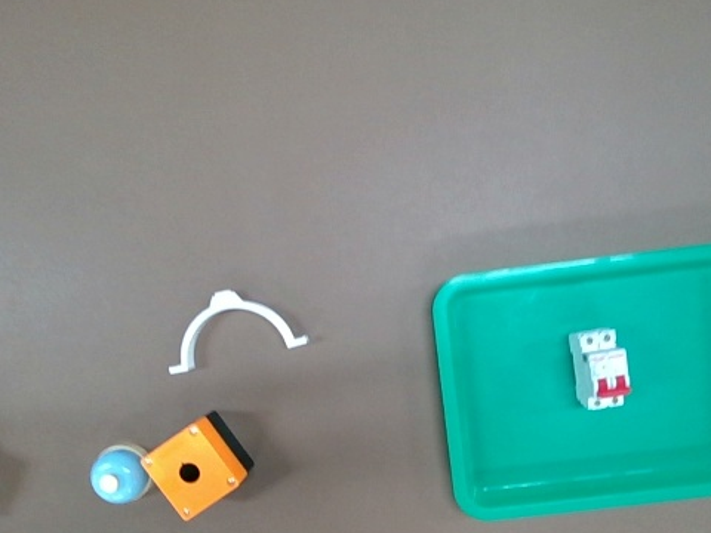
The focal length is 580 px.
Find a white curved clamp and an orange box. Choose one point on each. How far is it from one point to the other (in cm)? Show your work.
White curved clamp: pixel (224, 299), depth ≈ 60.1 cm
Orange box: pixel (202, 465), depth ≈ 57.5 cm
Difference across the image ≈ 17.0 cm
Depth difference = 60.1 - 57.5 = 2.6 cm
Distance = sqrt(difference across the image^2 + depth difference^2) = sqrt(17.0^2 + 2.6^2) = 17.2 cm
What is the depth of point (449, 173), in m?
0.586
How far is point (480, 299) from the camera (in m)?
0.602
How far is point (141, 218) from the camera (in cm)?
60.4
